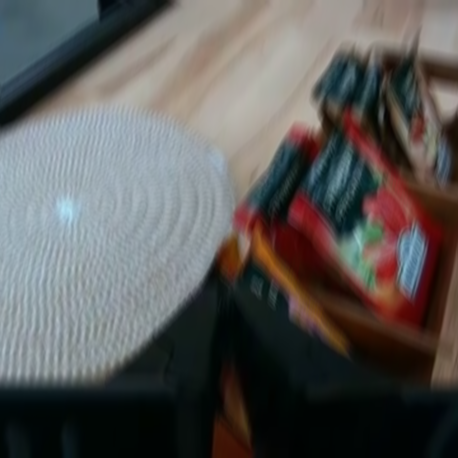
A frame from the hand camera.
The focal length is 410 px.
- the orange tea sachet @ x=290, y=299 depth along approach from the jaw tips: 20 millimeters.
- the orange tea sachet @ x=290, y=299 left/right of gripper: Right.
